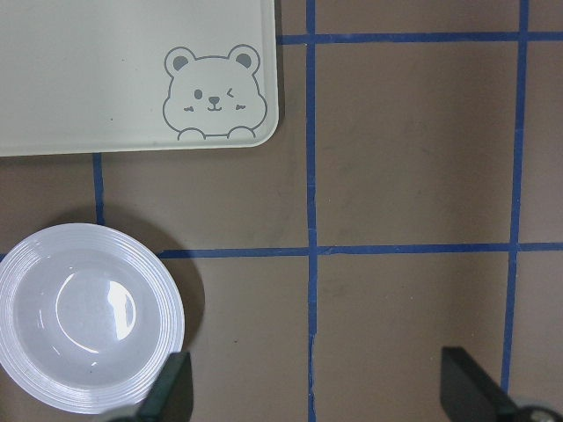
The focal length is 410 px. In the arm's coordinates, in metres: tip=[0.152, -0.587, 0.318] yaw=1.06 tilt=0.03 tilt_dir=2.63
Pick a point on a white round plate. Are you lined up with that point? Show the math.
White round plate: at (92, 309)
Spot straight below the gripper: (294, 243)
Offset right in the image ≈ -0.238 m
Offset up in the image ≈ -0.075 m
Image right, in the arm's axes = (cos(yaw), sin(yaw)) = (cos(1.06), sin(1.06)) = (0.489, 0.872)
Image up, in the arm's axes = (-sin(yaw), cos(yaw)) = (-0.872, 0.489)
Move = offset right * image right + offset up * image up = -0.238 * (0.489, 0.872) + (-0.075) * (-0.872, 0.489) = (-0.051, -0.244) m
Target = tip + move = (0.152, -0.587) + (-0.051, -0.244) = (0.101, -0.831) m
Length of the move = sqrt((-0.051)^2 + (-0.244)^2) = 0.249 m
Lined up (within 0.02 m)? 0.249 >= 0.02, so no
